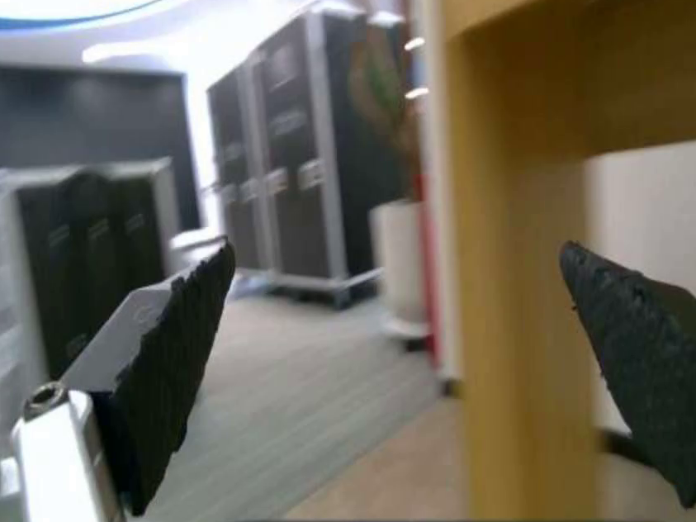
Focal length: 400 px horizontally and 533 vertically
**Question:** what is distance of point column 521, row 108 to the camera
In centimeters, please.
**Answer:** 49.8 cm

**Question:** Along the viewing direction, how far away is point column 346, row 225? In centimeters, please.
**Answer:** 255.0 cm

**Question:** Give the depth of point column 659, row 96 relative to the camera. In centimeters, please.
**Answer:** 54.2 cm

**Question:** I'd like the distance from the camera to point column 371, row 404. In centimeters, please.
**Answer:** 133.5 cm

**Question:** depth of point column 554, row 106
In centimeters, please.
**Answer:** 55.1 cm

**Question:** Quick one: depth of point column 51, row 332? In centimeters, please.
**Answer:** 125.9 cm

